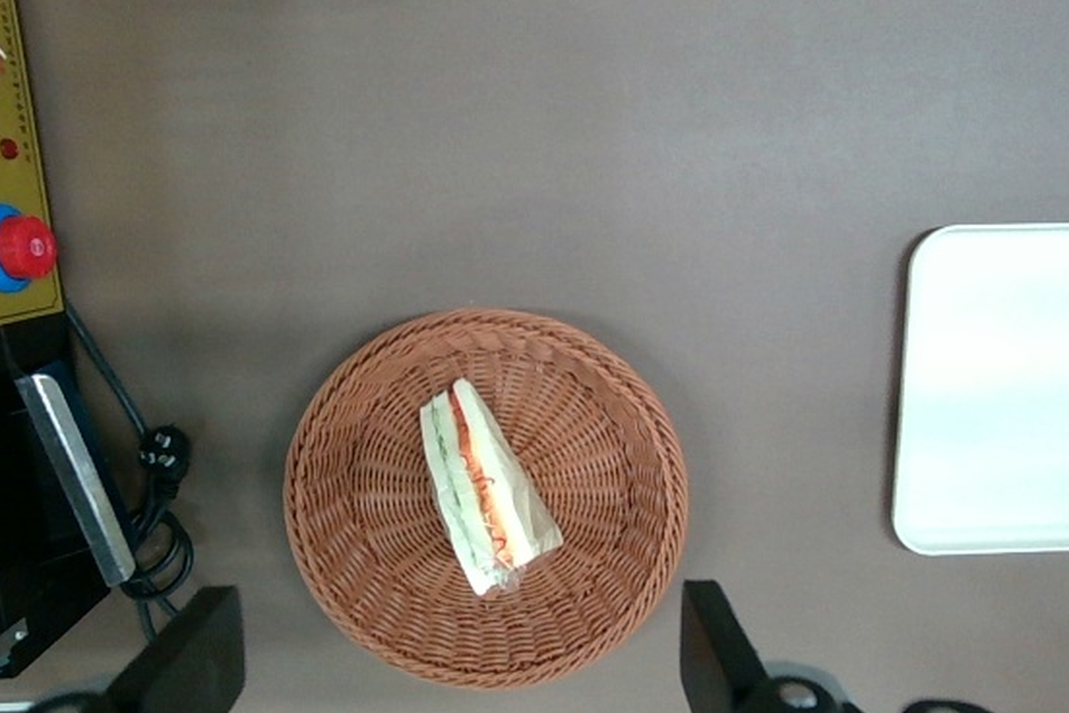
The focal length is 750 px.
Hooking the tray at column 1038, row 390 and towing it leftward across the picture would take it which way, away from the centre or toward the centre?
toward the centre
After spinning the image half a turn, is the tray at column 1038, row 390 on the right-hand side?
no
